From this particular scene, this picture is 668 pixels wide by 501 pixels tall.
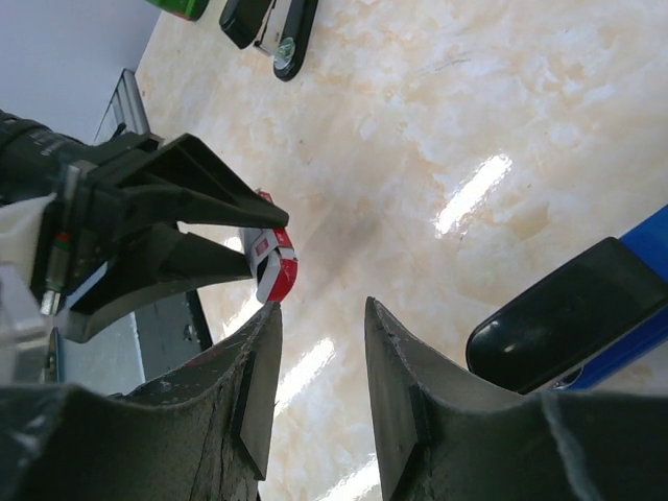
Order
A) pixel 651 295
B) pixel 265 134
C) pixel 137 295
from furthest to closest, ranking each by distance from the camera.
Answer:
pixel 265 134, pixel 137 295, pixel 651 295

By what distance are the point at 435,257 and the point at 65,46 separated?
755 millimetres

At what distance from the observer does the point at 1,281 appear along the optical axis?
0.130 metres

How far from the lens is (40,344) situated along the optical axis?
5.16 inches

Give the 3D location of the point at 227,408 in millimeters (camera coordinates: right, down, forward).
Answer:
(-18, 25, 67)

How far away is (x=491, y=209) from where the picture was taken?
216 millimetres

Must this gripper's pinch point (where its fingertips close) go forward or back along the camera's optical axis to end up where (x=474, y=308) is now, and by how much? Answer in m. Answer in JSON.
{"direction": "forward", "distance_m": 0.066}

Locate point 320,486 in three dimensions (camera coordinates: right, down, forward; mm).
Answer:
(-9, 155, 271)

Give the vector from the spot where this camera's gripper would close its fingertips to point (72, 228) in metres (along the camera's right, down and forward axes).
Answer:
(-0.105, -0.031, 0.019)

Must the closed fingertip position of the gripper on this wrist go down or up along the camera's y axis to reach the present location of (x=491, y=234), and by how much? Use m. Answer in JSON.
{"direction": "up", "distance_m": 0.030}

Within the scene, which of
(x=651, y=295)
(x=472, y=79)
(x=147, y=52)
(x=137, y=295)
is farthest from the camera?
(x=147, y=52)

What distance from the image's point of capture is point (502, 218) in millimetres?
211

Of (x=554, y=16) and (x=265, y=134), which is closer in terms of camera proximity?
(x=554, y=16)

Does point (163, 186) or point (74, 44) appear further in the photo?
point (74, 44)

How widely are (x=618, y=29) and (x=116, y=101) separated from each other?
790mm

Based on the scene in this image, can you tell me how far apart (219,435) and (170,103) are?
1.942 feet

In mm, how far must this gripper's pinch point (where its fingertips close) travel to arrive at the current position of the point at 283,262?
93

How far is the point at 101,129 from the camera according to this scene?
783 millimetres

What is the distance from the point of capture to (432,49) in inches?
10.16

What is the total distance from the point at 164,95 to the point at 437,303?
53.0 cm

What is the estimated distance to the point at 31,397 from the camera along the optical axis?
0.033 metres

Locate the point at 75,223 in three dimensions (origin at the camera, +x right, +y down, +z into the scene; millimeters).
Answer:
(-105, -12, 165)

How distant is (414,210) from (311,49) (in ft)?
0.627

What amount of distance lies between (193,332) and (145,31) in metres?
0.581

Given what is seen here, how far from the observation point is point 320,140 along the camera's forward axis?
32.2 cm

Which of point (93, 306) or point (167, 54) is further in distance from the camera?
point (167, 54)

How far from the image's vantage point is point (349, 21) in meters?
0.320
